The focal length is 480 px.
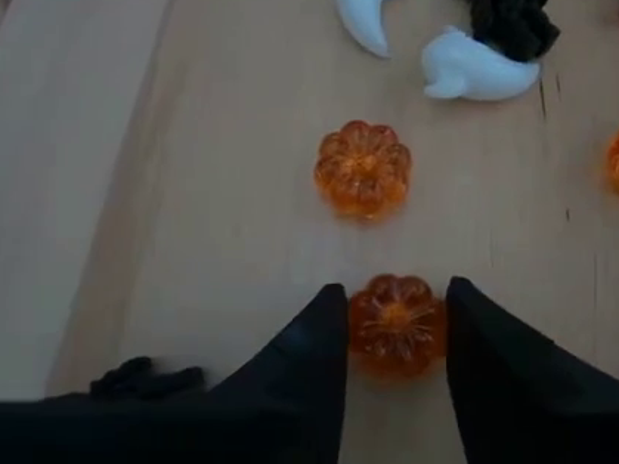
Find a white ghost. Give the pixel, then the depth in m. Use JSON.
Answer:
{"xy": [472, 67], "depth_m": 0.113}

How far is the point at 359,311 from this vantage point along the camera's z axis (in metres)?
0.105

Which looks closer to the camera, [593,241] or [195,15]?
[593,241]

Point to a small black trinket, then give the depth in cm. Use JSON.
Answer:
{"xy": [142, 380], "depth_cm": 10.1}

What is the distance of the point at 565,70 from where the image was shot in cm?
12.0

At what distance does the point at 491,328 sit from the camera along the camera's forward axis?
79 mm

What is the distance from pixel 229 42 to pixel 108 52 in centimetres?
3.2

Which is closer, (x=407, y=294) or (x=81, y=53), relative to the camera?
(x=407, y=294)

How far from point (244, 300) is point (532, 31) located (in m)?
0.098

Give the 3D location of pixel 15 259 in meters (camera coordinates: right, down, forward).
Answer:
(-0.068, 0.006, 0.117)

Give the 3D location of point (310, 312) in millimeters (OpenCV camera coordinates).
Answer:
(1, 15, 90)

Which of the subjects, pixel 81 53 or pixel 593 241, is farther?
pixel 81 53

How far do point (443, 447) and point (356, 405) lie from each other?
20mm

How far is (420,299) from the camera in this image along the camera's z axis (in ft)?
0.339

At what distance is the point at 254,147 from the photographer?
12.0 centimetres

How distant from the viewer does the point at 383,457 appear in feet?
0.330

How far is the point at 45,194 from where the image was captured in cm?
12.1

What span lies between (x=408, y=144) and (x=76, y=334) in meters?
0.089

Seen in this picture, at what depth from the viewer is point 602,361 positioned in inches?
4.02
